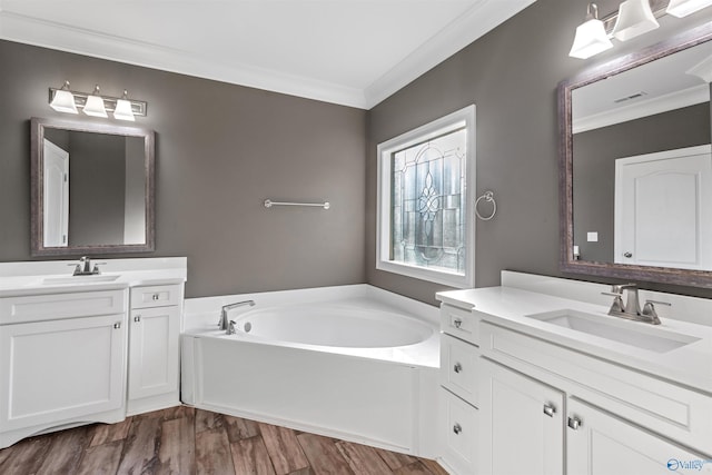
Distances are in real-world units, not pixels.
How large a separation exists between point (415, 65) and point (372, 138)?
88 cm

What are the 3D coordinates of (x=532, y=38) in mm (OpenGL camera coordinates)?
(970, 1096, -1905)

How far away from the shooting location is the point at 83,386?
207 centimetres

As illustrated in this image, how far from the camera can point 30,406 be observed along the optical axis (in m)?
1.97

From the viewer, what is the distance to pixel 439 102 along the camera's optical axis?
2.59 m

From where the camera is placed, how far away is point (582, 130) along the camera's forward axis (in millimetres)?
1650

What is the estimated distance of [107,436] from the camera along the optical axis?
2.05 meters

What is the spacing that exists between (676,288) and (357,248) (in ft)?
8.36

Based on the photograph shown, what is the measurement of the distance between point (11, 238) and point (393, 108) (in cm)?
304

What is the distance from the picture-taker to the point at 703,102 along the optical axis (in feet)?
4.16

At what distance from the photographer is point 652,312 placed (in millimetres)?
1279

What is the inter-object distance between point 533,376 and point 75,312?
8.03ft

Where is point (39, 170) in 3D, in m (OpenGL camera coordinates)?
(-2.19, 0.46, -2.39)

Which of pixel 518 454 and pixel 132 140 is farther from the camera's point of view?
pixel 132 140

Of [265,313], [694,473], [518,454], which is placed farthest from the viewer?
[265,313]

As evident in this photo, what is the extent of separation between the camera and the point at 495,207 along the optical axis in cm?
213

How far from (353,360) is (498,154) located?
59.5 inches

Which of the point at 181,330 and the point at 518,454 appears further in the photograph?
the point at 181,330

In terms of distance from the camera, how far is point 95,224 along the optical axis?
2.55m

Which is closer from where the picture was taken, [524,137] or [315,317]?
[524,137]

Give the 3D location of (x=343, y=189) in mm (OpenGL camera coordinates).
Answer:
(-129, 482, -3486)

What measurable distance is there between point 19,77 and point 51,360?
1.93 m

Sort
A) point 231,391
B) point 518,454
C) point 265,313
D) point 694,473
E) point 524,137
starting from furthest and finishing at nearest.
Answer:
point 265,313
point 231,391
point 524,137
point 518,454
point 694,473
